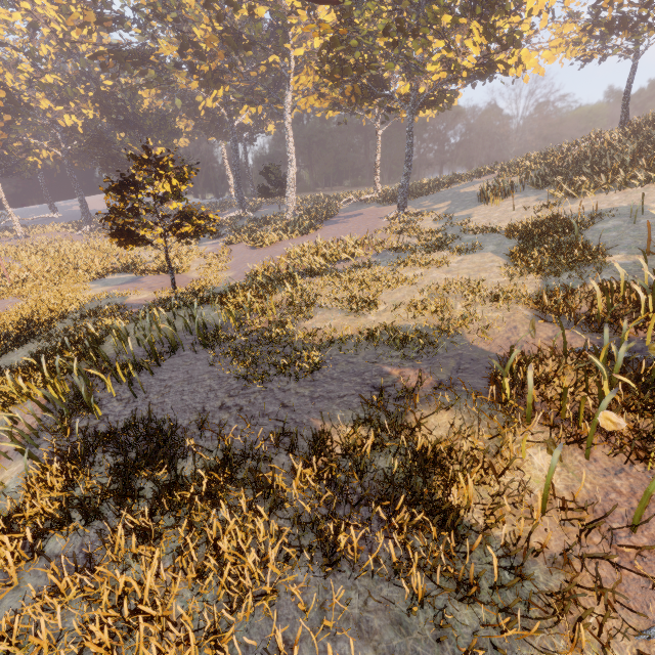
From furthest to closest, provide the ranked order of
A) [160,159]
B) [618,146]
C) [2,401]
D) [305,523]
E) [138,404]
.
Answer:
[618,146], [160,159], [2,401], [138,404], [305,523]

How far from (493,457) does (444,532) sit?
1.40 meters

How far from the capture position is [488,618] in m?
3.18

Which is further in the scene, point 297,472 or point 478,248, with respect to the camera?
point 478,248

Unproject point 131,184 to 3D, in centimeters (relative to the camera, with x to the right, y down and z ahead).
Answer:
(-932, -679, 1557)

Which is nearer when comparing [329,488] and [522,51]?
[329,488]

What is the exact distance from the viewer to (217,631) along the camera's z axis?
3.53m

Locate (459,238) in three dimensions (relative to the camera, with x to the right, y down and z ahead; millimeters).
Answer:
(6450, -4342, 16062)

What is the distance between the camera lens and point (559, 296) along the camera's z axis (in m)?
7.95

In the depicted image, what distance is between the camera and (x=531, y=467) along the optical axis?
448cm

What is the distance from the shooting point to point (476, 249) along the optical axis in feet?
44.2

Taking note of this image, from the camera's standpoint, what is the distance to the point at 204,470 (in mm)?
5770

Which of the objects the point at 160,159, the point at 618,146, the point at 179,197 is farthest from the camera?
the point at 618,146

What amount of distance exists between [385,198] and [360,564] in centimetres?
3631

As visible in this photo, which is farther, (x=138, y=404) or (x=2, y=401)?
(x=2, y=401)

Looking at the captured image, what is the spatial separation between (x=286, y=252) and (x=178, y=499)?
17.2m

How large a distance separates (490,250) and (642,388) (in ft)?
31.0

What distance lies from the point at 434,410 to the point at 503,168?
31645mm

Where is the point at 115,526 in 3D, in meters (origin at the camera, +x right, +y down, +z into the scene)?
(-3.08, 2.89, 4.75)

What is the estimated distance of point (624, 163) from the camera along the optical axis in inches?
693

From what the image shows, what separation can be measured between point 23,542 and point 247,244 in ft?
78.8

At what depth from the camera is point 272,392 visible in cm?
754

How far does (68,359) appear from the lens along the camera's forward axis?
10383mm
